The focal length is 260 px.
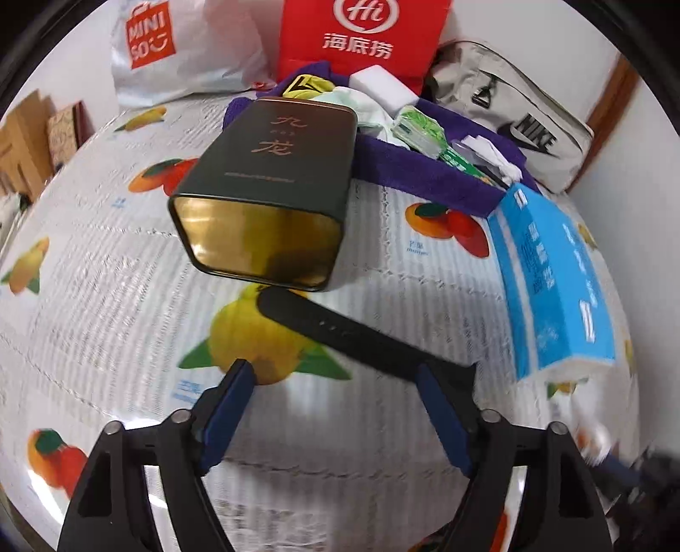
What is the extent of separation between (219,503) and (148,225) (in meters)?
0.181

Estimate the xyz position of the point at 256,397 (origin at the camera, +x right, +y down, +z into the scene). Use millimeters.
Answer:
(-38, 49, 115)

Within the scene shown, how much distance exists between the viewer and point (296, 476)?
3.92 inches

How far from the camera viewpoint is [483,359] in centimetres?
14.8

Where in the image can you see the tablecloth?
[106,297]

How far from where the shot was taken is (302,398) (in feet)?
0.391

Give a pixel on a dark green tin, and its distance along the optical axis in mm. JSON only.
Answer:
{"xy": [272, 187], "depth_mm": 96}

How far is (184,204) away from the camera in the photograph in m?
0.093

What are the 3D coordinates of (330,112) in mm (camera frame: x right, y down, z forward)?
(-3, -119, 140)

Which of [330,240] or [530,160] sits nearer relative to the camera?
[330,240]

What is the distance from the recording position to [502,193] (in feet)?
0.622

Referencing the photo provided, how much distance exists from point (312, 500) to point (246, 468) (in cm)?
3.5

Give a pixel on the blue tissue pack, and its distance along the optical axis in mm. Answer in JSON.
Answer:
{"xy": [552, 276], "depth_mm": 127}

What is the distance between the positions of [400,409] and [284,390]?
0.061 metres

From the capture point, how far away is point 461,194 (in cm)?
20.0

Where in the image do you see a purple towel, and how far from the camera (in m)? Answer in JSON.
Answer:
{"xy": [425, 174], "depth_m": 0.192}

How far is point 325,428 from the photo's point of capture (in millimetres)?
114

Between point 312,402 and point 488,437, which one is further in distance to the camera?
point 312,402

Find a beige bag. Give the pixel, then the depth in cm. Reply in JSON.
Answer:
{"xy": [522, 114], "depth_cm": 25.4}

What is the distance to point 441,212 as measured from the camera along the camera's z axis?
207mm

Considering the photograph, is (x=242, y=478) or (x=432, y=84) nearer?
(x=242, y=478)

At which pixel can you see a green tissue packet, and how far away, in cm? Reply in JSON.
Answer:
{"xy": [419, 129], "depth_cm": 19.5}

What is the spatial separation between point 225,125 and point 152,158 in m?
0.090
